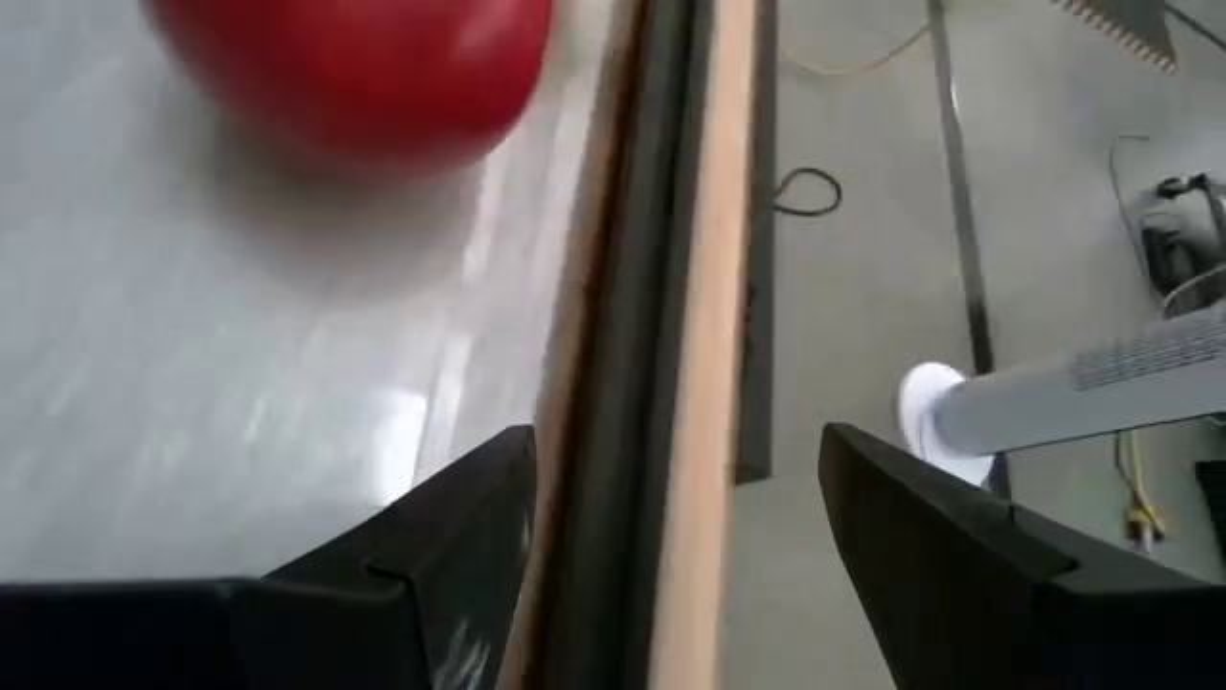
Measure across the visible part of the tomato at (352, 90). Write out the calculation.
Physical size ≈ 5.4 cm
Endpoints: (209, 90), (535, 90)
Size in the image = 535 - 209 = 326 px
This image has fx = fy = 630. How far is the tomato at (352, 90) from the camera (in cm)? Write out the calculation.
Distance = focal length × physical size / size in the image = 630 × 5.4 / 326 = 10.4 cm
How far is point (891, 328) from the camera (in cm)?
146.1
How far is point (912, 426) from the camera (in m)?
1.349
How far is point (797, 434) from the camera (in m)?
1.251
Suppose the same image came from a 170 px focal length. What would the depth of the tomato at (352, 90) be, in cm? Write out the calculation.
Distance = focal length × physical size / size in the image = 170 × 5.4 / 326 = 2.8 cm
